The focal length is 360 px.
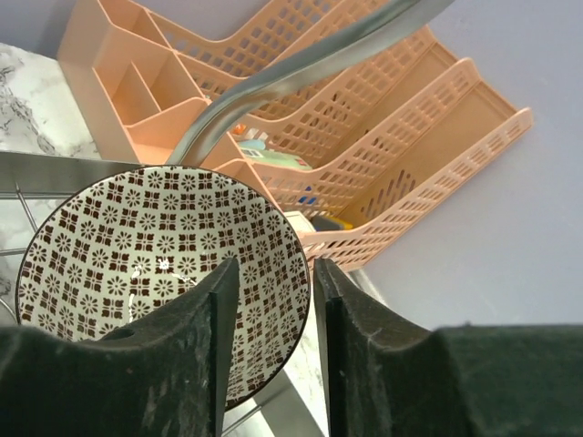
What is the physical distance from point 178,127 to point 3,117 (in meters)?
0.133

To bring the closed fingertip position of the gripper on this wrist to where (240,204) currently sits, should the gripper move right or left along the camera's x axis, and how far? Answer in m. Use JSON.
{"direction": "left", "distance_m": 0.021}

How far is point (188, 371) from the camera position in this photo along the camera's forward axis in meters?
0.070

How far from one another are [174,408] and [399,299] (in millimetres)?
459

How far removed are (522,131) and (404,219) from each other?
15.9 cm

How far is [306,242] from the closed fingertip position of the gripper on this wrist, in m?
0.147

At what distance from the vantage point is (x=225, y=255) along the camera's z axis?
0.200m

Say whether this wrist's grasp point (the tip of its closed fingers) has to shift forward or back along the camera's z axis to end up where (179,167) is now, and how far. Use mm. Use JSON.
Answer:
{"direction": "forward", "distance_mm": 31}

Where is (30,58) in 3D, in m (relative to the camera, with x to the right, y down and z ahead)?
(-0.260, -0.160, 0.351)

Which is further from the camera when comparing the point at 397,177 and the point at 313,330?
the point at 397,177

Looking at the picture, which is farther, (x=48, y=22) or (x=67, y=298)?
(x=48, y=22)

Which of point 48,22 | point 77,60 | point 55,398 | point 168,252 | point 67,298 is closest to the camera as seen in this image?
point 55,398

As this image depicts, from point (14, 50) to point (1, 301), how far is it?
0.921ft

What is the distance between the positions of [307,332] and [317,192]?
16.8 cm

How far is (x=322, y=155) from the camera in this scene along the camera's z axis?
533 mm

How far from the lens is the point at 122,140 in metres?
0.300

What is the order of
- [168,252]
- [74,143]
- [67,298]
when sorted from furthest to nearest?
[74,143]
[168,252]
[67,298]

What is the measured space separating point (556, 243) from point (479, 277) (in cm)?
8.8

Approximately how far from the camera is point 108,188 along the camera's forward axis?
0.547 feet

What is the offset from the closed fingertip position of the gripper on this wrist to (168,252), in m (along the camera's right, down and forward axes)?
(-0.061, -0.001, 0.046)

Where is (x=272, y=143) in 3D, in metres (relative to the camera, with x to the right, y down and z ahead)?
(-0.025, -0.095, 0.442)

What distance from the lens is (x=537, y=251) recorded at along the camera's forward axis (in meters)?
0.401

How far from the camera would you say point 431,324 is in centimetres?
46.2

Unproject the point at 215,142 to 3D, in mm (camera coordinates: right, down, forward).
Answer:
(-49, -49, 226)

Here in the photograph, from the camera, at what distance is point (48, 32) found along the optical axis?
38.9cm

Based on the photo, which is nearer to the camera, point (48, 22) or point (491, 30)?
point (48, 22)

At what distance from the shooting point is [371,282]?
50.6 centimetres
